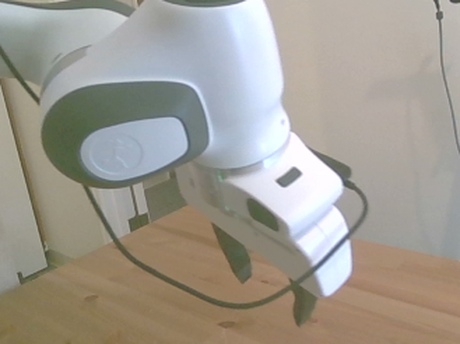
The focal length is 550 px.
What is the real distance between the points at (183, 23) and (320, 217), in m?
0.183
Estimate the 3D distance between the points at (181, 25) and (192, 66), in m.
0.028
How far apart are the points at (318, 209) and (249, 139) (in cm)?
7.4
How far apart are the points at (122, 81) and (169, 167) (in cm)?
6.7
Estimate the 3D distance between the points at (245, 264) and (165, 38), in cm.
31.4
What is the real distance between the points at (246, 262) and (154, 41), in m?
0.312
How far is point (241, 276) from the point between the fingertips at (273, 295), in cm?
4.2
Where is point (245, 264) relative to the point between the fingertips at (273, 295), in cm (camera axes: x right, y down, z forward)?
-3.0, -3.0, 1.3
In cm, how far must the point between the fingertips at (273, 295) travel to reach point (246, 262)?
4.6
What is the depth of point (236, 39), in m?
0.363
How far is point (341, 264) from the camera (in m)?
0.450
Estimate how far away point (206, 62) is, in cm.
36.4
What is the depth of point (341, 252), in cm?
44.5
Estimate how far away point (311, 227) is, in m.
0.426
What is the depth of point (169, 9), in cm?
35.3
